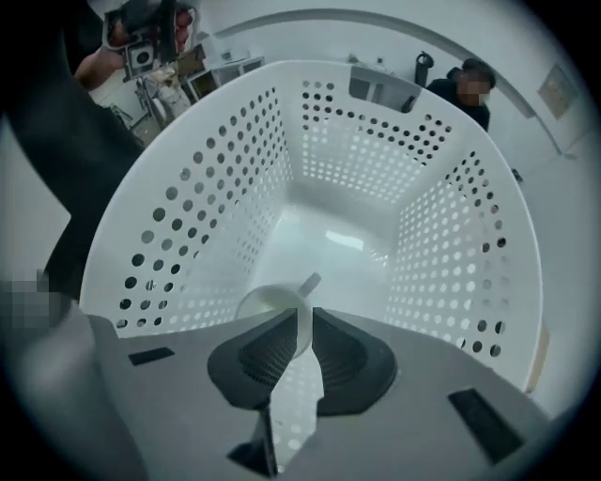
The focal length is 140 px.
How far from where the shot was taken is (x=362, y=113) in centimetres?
13.3
